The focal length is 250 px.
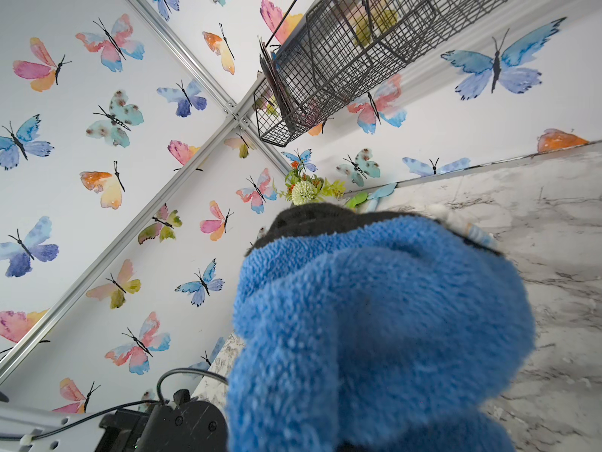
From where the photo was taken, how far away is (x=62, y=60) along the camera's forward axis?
611 millimetres

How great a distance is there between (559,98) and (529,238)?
20.4cm

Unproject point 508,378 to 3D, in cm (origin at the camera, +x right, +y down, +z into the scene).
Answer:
(4.9, 3.4, 6.3)

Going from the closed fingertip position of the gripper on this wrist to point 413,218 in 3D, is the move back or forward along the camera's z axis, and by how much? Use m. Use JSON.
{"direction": "back", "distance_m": 0.027}

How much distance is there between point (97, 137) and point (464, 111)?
0.860 metres

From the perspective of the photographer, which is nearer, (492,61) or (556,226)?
(556,226)

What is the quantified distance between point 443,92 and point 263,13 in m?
0.393

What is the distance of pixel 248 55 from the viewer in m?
0.632

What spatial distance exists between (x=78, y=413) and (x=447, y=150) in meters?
1.037

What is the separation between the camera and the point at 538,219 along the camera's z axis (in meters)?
0.365

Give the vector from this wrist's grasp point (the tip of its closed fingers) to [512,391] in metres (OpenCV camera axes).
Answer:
(0.224, 0.111, 0.179)

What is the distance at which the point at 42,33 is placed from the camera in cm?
59.1

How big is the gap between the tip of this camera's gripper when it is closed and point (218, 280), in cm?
76.5

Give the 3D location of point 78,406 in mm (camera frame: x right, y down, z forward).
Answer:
(-551, 417, 603)

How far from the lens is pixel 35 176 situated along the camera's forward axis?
584 mm

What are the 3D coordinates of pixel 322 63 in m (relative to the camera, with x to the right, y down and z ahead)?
(0.041, -0.300, 0.502)

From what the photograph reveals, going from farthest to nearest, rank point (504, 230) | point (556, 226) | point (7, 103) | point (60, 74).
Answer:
1. point (60, 74)
2. point (7, 103)
3. point (504, 230)
4. point (556, 226)

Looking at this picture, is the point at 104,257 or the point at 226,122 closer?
the point at 104,257

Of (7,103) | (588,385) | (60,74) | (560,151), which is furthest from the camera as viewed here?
(60,74)

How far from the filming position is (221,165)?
0.817 metres

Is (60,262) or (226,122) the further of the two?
(226,122)

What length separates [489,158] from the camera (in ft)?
1.664

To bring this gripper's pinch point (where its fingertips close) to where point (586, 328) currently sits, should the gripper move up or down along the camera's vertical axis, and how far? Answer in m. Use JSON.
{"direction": "down", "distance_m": 0.046}

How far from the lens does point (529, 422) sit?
0.829 ft

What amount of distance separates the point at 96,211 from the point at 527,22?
920 millimetres

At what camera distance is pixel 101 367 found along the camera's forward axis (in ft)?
2.075

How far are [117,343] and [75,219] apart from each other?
0.320m
